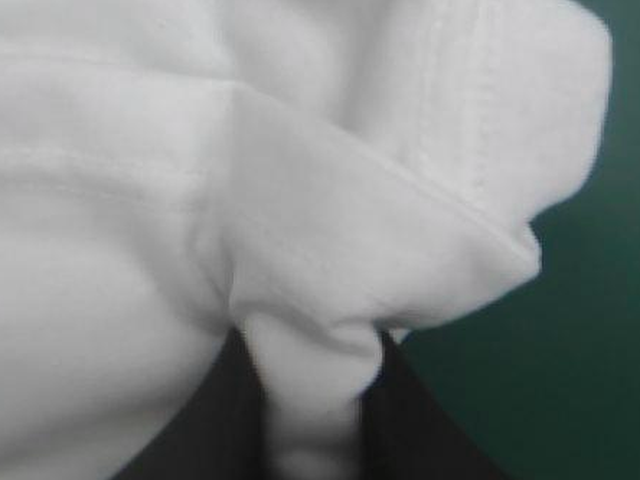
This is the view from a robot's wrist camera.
Q: Depth estimate for the surface at 421,273, please. Use m.
A: 0.105m
Q: i need the depth for the surface at 277,443
Use m.
A: 0.103m
Q: how far away is the surface at 163,440 from the camera in this shot
Use m.
A: 0.085m
Q: Estimate the distance between the camera and the surface at 340,456. Use m.
A: 0.103m
Q: Tell me how far into the scene the surface at 283,172 sits, measured from the camera. Use m.
A: 0.112m
